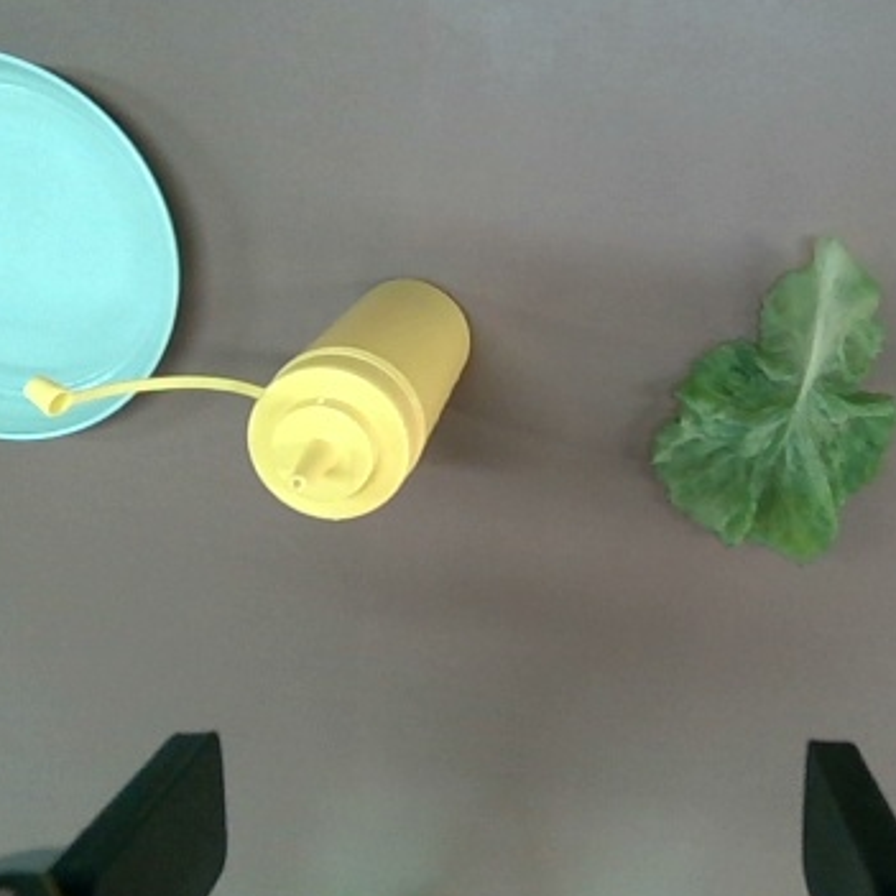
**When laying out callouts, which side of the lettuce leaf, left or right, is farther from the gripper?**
Right

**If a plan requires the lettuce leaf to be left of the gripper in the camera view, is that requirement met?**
No

